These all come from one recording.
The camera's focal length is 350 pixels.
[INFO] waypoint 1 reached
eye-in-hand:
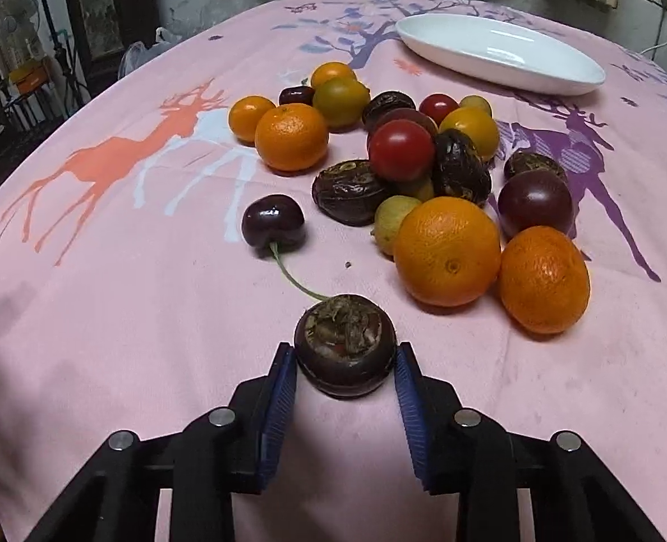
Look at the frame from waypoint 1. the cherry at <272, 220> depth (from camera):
6.1 inches
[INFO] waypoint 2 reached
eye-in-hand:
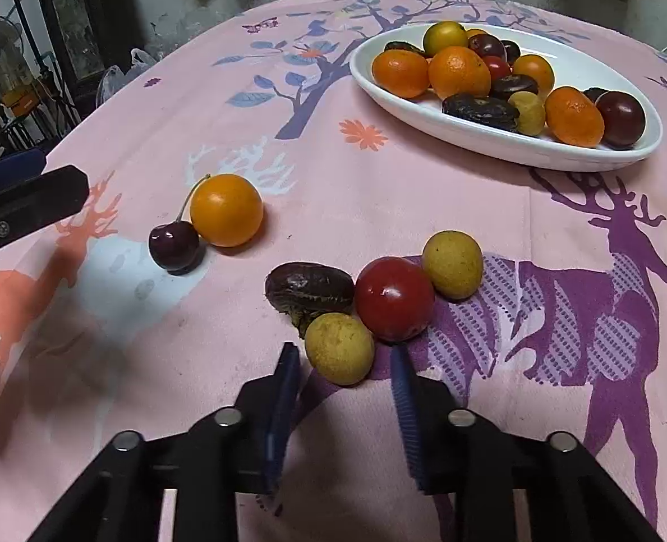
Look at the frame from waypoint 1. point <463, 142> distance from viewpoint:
6.0 inches
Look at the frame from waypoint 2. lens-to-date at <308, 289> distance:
4.8 inches
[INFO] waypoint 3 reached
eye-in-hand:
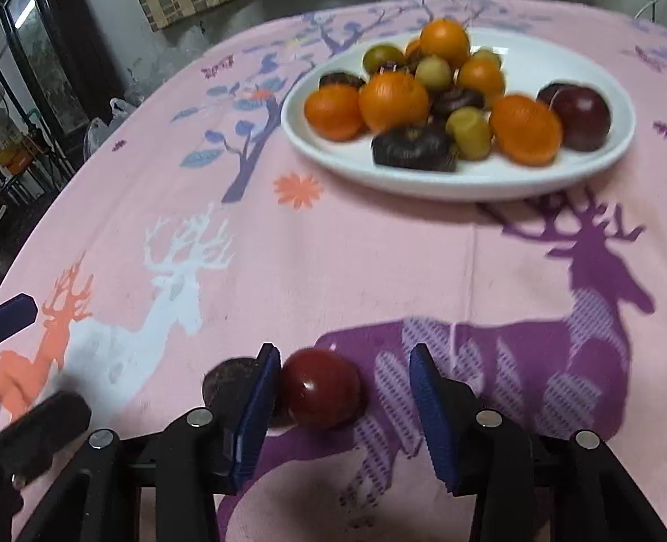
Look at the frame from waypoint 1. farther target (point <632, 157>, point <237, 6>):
point <237, 6>
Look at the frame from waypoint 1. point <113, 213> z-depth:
7.9 inches
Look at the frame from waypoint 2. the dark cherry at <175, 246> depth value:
6.3 inches
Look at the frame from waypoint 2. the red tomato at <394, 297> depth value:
4.7 inches
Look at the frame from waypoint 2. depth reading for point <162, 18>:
41.6 inches
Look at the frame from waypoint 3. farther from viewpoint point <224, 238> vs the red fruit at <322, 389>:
point <224, 238>
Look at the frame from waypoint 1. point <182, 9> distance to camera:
44.7 inches
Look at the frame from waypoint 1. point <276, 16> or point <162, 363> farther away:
point <276, 16>
